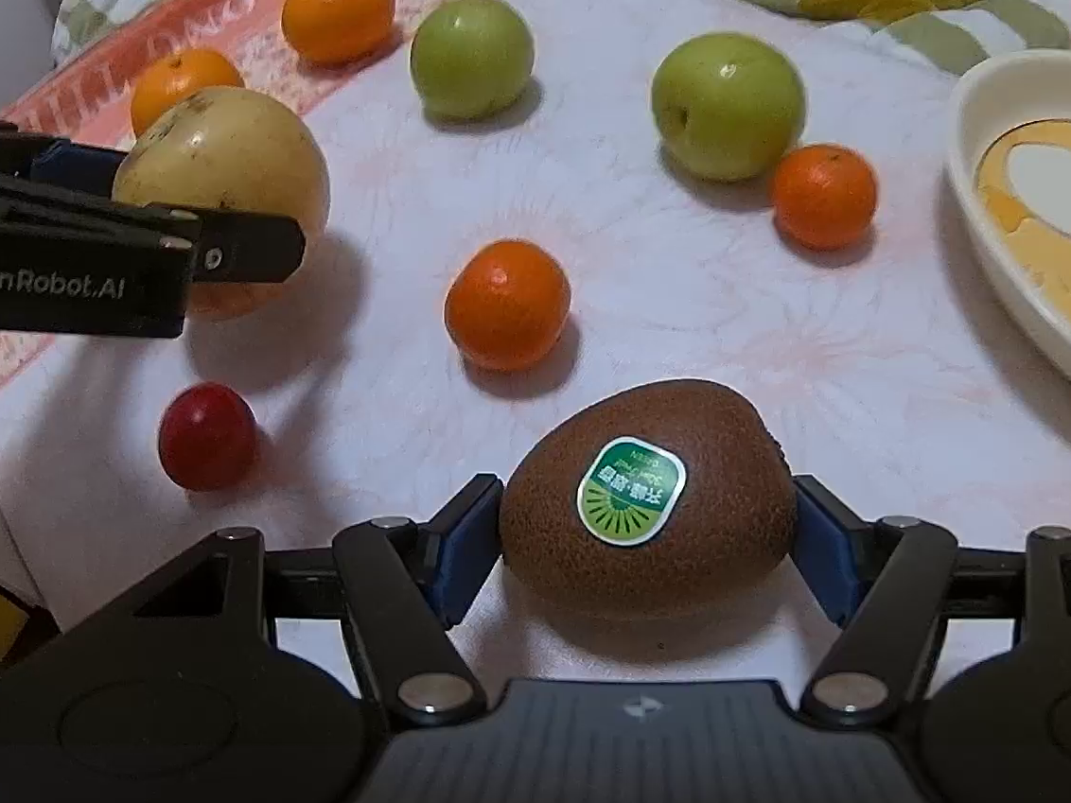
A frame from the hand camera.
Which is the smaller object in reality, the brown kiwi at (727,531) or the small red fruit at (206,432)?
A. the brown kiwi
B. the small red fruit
B
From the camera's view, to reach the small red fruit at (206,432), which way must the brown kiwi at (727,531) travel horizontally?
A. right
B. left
B
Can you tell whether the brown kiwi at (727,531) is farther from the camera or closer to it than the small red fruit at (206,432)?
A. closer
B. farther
A
